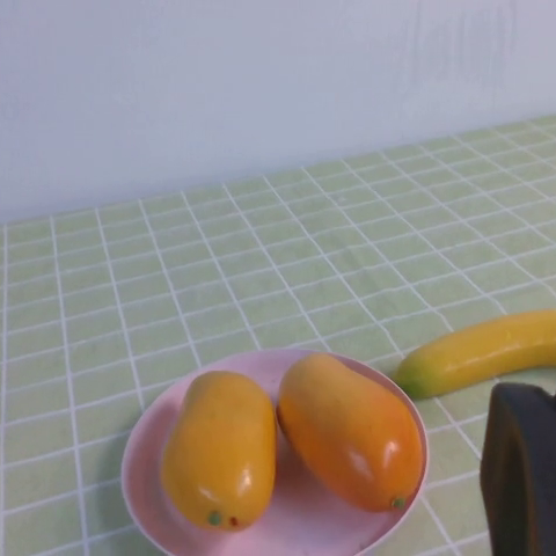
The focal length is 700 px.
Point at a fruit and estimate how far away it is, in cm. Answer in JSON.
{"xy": [352, 431], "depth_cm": 38.8}
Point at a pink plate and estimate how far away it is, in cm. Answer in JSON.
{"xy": [306, 521], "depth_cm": 40.7}
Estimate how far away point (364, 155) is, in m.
0.844
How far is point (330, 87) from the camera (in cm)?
78.7
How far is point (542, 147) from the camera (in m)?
0.807
